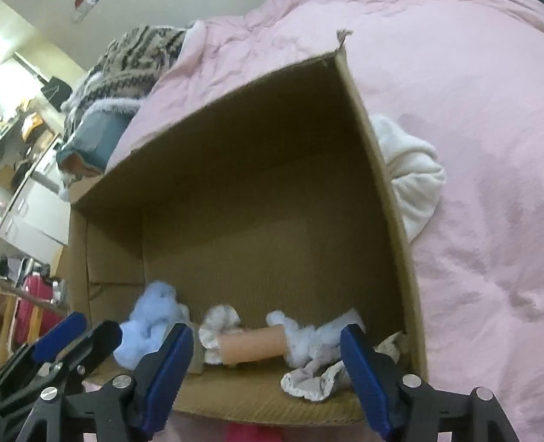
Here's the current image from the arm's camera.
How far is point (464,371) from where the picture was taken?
120 millimeters
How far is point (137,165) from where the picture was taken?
196 millimeters
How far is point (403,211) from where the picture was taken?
203 millimeters
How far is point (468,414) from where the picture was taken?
49 millimeters
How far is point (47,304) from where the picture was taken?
1071 millimeters
